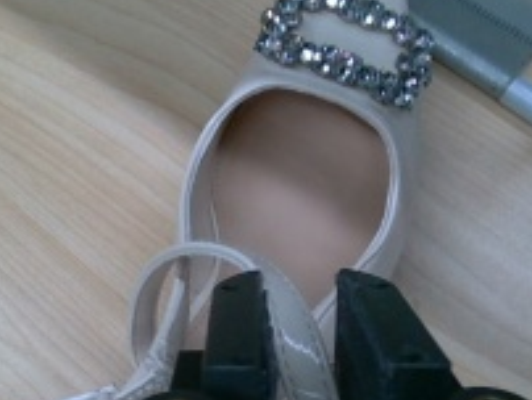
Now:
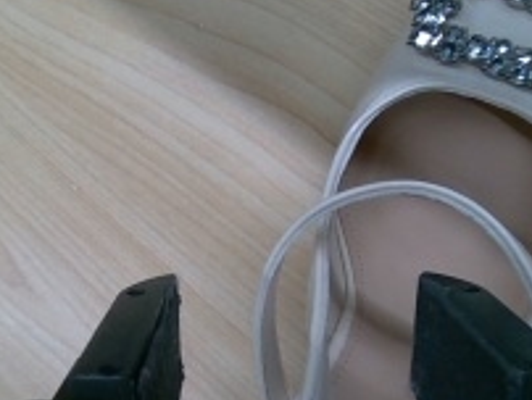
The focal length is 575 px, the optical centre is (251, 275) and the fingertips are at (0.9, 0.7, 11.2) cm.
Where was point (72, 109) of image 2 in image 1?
out of view
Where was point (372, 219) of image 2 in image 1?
[242, 198]
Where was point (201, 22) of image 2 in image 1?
[101, 36]
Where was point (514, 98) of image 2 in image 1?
[342, 94]
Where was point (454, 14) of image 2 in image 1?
[296, 26]
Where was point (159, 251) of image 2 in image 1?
[60, 235]
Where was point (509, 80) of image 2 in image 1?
[336, 79]
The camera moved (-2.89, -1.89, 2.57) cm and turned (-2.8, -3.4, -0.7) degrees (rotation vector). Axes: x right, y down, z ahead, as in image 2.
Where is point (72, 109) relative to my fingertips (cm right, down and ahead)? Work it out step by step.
Same point in image 1: out of view, so can't triangulate
Depth by eye: about 21.1 cm
Right of the camera = (x - centre x) * depth / focal length = (72 - 251) * 21.1 / 575 = -6.6 cm
Down from the camera = (y - centre y) * depth / focal length = (109 - 275) * 21.1 / 575 = -6.1 cm
From the fingertips = (right, down, depth) - fingertips = (-6.6, -6.1, 21.1) - (0.9, 0.7, 11.2) = (-7.5, -6.8, 9.9) cm
Between the fingers? no
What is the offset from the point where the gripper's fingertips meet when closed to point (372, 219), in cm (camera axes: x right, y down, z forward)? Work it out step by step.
Same point in image 1: (242, 198)
Lens distortion: small
Without the rotation = (242, 198) rotated by (2.8, 3.4, 0.7) degrees = (277, 169)
Shift in x = 277 - 372 = -95 px
Pixels from centre = 277 - 251 = 26 px
Depth = (focal length * move right - pixels from centre * move ahead) / shift = (575 * (-2.89) - 26 * 2.57) / (-95) = (-1661.75 - 66.82) / (-95) = -1728.57 / (-95) = 18.2 cm
Right of the camera = (x - centre x) * depth / focal length = (372 - 251) * 18.2 / 575 = 3.8 cm
Down from the camera = (y - centre y) * depth / focal length = (219 - 275) * 18.2 / 575 = -1.8 cm
From the fingertips = (right, down, depth) - fingertips = (3.8, -1.8, 18.2) - (0.9, 0.7, 11.2) = (2.9, -2.5, 7.0) cm
Between the fingers? no
